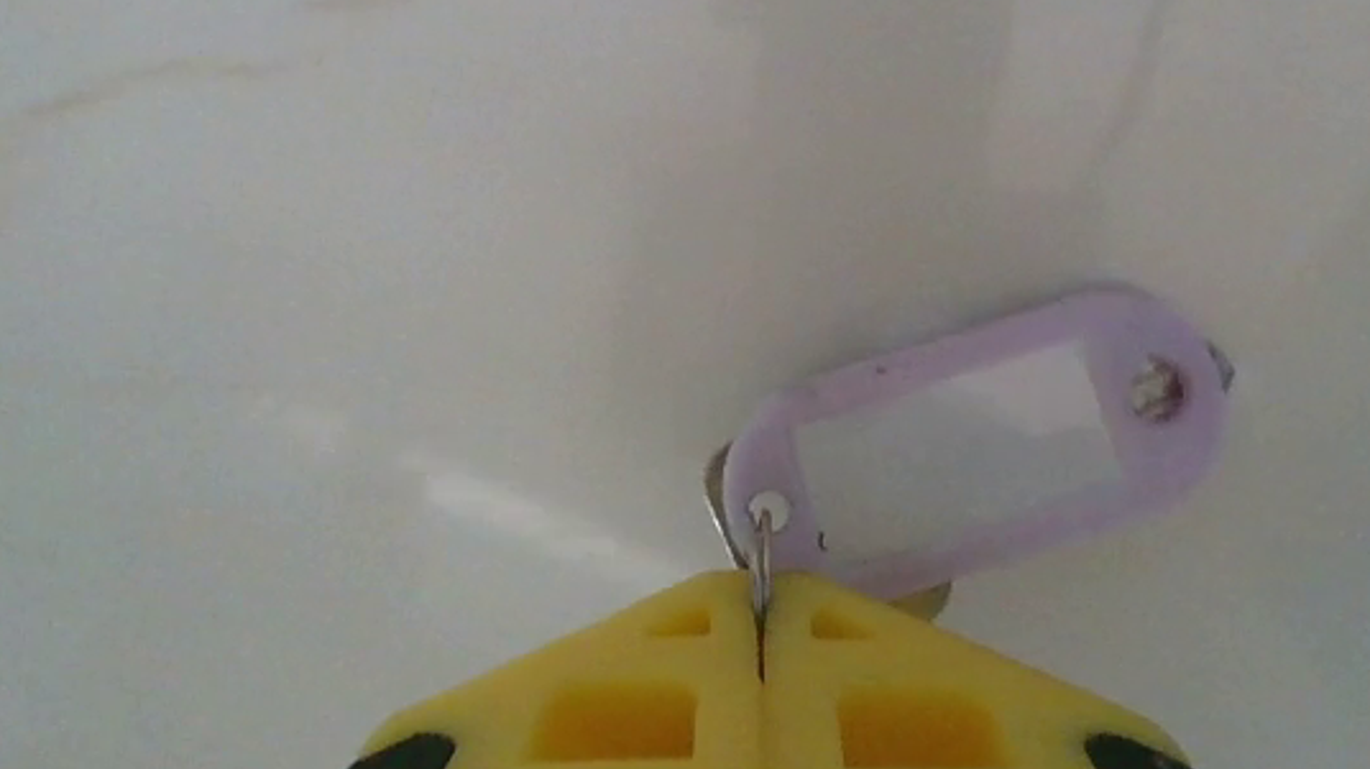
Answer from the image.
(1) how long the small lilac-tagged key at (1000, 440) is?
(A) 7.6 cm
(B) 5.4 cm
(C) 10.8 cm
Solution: B
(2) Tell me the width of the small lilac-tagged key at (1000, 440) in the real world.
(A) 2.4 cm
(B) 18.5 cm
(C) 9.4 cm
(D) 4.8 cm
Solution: A
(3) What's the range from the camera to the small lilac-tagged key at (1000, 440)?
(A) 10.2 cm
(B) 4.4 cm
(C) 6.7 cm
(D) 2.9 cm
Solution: A
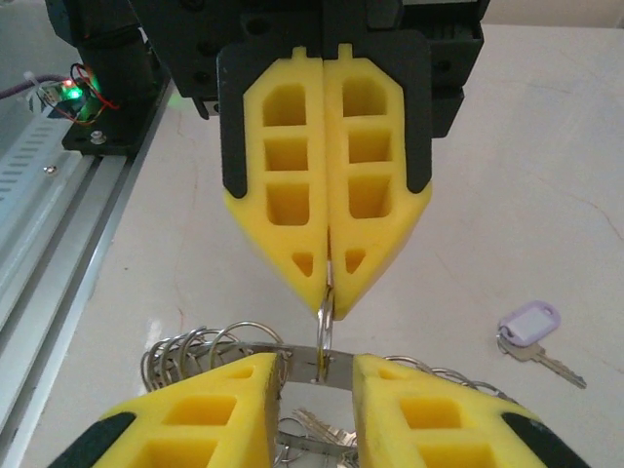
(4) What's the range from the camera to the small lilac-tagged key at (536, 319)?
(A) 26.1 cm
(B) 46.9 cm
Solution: A
